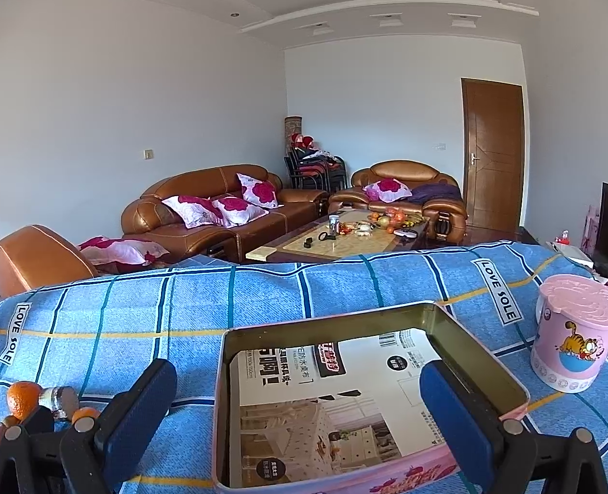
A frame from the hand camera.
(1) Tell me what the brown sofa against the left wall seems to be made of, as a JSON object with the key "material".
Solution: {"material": "leather"}
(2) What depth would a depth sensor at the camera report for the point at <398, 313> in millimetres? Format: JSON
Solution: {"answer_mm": 268}
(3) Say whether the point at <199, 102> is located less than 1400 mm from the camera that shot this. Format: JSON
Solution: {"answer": false}
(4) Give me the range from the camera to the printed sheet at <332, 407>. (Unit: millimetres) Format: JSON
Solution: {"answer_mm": 207}
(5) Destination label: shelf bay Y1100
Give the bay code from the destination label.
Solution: Y1100
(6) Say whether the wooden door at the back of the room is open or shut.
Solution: Shut
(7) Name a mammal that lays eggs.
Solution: Platypus
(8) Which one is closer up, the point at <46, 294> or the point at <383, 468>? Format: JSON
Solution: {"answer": "point at <383, 468>"}
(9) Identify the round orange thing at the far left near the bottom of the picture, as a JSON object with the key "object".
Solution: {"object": "orange fruit"}
